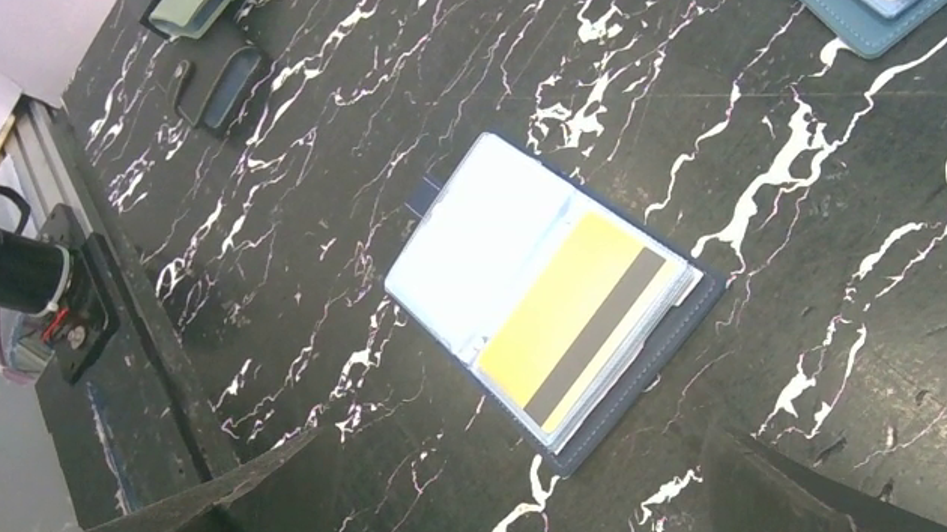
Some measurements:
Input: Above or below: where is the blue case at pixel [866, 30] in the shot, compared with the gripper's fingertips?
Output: above
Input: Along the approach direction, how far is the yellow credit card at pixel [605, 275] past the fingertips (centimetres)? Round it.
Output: 12
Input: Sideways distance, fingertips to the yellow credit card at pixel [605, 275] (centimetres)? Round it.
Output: 4 to the right
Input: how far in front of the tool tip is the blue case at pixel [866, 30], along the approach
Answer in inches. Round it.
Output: 7
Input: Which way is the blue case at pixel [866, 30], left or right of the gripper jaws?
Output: right
